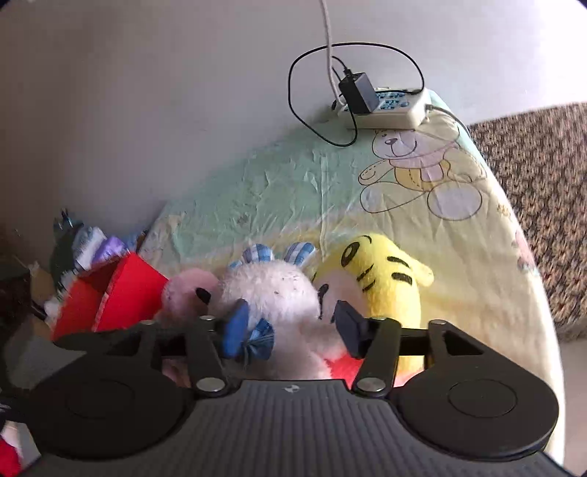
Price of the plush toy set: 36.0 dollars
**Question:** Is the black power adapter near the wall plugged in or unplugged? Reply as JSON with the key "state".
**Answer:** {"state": "plugged in"}

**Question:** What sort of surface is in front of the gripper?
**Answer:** a pale surface with a cartoon print

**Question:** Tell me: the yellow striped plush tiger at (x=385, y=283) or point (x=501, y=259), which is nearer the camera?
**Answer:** yellow striped plush tiger at (x=385, y=283)

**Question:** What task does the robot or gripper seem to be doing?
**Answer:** It seems to be picking up or sorting plush toys.

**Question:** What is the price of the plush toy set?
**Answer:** 36.0 dollars

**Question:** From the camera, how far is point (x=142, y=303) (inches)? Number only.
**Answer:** 12.6

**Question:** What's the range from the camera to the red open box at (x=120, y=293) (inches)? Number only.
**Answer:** 11.6

